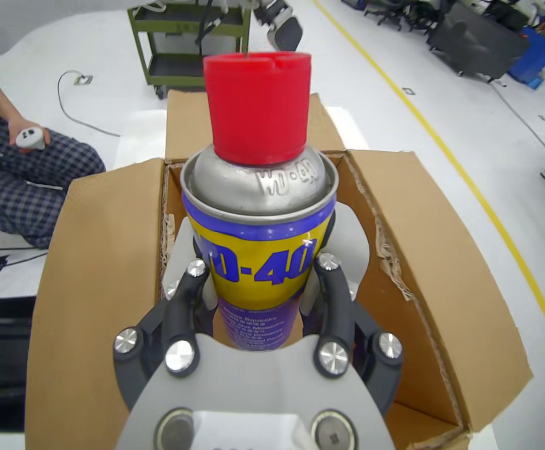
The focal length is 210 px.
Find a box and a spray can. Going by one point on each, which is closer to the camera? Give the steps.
Box: at (428, 286), depth ≈ 18.7 cm
Spray can: at (260, 194), depth ≈ 6.8 cm
Comparison: 6.8 < 18.7
Closer: spray can
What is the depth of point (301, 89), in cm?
6.1
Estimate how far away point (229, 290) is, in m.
0.094
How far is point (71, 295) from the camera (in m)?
0.165
